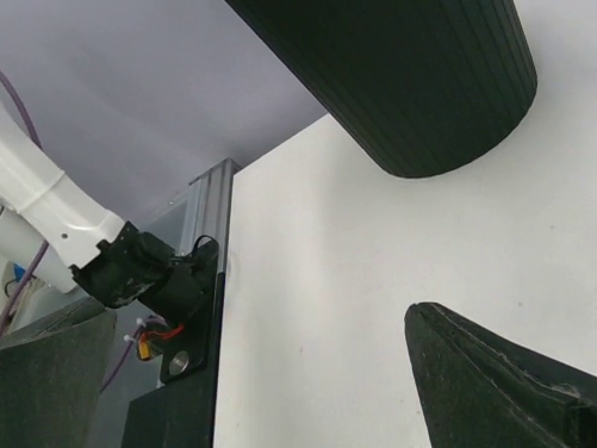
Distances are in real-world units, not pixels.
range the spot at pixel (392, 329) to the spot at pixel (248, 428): 16.2 centimeters
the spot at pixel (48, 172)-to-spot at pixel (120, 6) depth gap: 16.6 centimeters
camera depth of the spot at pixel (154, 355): 62.2 centimeters
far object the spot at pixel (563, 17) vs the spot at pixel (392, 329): the spot at pixel (563, 17)
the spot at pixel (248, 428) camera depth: 46.5 centimeters
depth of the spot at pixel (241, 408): 48.7 centimeters
